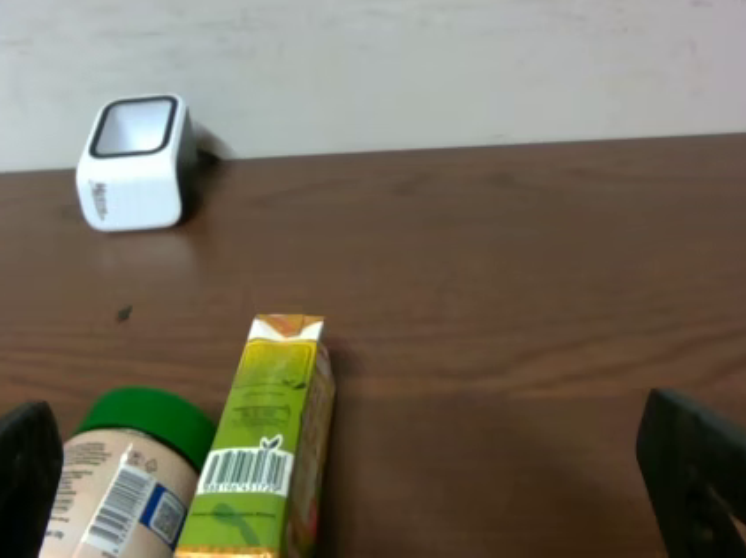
Q: Considering only the image, should the green-lidded jar near 138,445 be slid left or right to align with the gripper?
A: right
Q: Moving left or right — which one takes the gripper away from the green lid near 151,410?
A: right
